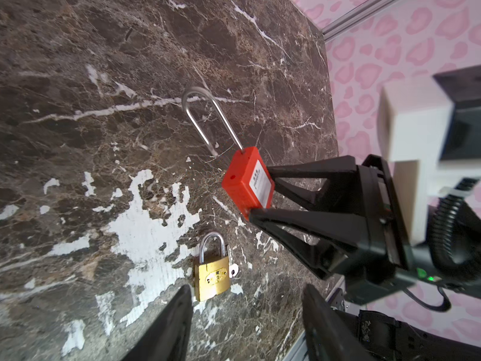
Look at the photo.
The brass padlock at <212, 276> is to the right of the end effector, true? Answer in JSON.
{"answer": false}

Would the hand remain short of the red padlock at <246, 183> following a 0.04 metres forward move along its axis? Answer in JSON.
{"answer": true}

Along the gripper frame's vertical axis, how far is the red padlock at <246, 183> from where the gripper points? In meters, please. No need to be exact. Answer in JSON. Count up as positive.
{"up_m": 0.02}

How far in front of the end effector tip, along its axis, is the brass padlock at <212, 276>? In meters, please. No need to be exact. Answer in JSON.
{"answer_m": 0.11}

